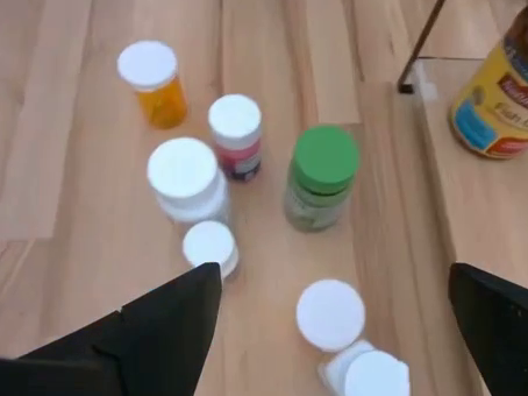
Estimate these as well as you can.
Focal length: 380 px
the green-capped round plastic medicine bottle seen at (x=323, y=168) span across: 4 cm.
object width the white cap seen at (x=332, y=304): 4 cm.
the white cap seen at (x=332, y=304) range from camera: 24 cm.
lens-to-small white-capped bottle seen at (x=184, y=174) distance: 24 cm.
